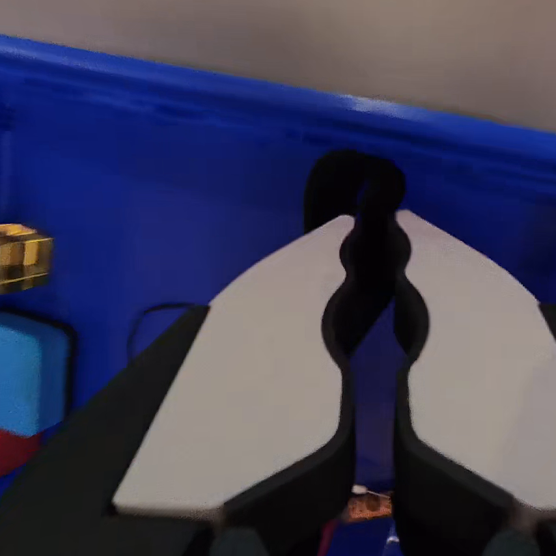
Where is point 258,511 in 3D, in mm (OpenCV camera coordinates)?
(-1, 29, 67)

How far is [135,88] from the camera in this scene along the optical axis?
146mm

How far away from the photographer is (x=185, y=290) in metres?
0.254

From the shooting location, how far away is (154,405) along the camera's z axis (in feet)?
0.267

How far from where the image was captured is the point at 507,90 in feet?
0.593

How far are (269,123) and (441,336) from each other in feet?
0.273

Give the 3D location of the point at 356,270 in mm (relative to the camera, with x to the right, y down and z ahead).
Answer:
(19, -2, 119)

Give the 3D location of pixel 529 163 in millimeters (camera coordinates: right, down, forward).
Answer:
(55, -25, 104)

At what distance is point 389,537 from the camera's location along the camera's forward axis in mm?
224

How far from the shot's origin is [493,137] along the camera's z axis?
0.320 ft

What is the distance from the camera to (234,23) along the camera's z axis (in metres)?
0.223

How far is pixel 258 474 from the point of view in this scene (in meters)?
0.069

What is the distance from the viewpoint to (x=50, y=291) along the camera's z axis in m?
0.288
